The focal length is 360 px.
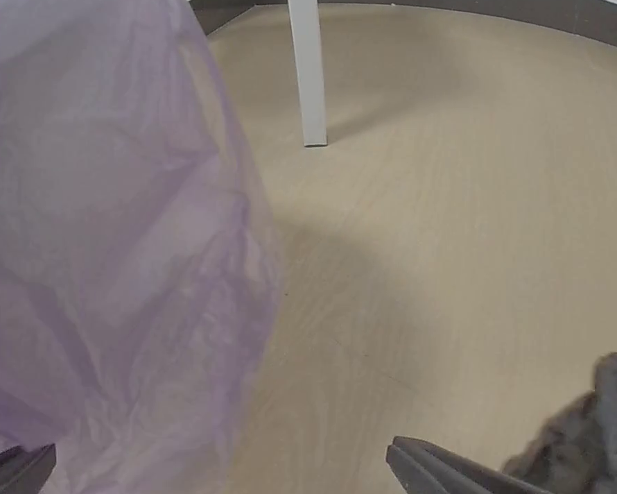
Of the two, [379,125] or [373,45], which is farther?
[373,45]

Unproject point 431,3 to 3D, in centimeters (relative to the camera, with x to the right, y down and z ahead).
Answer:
(30.9, -55.5, 75.4)

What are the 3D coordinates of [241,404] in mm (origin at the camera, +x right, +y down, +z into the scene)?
(-42, 106, 227)

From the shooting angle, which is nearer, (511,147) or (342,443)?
(342,443)

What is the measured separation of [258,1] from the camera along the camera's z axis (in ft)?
2.86

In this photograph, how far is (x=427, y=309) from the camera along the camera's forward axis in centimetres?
27.0

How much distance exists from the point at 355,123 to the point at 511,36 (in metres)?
0.49

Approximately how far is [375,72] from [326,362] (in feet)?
1.51

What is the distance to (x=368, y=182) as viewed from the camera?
1.198 feet

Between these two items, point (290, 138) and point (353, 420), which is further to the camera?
point (290, 138)

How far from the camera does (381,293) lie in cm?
28.1

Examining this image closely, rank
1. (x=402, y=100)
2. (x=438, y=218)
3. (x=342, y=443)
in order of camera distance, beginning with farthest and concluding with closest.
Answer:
(x=402, y=100) > (x=438, y=218) > (x=342, y=443)

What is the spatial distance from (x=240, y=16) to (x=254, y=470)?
970 mm

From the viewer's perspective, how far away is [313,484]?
0.633ft

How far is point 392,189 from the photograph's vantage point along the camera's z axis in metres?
0.36

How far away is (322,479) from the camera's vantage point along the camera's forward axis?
0.20 metres

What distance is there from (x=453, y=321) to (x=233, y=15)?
89.0 cm

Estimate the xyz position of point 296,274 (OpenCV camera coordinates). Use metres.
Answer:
(-0.010, 0.022, 0.297)

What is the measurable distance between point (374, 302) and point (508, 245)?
0.14 meters

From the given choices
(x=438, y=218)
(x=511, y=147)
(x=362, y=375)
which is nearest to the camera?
(x=362, y=375)

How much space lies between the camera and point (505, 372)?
0.23m

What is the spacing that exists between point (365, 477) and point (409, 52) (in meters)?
0.62

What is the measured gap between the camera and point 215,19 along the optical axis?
0.76 metres
